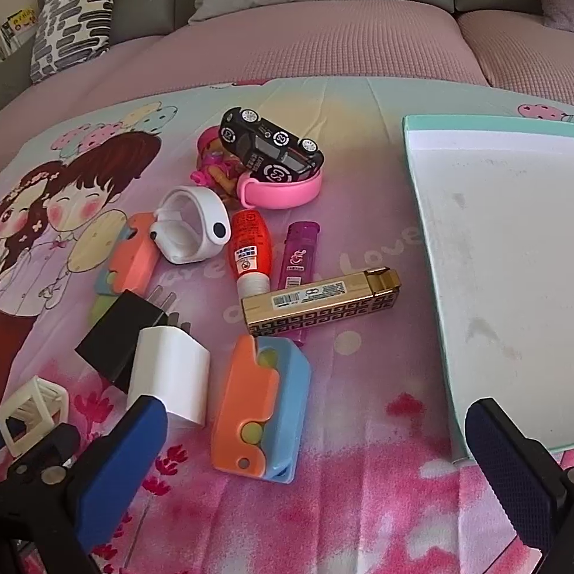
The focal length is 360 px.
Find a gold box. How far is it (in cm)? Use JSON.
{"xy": [322, 303], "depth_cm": 17.4}
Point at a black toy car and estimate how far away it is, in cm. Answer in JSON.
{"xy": [272, 154], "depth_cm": 21.0}
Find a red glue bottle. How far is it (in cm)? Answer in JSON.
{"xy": [252, 250], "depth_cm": 21.0}
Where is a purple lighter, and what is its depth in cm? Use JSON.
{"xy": [298, 253], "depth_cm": 21.2}
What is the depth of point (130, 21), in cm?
76.1
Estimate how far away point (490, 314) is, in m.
0.177
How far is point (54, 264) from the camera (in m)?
0.257
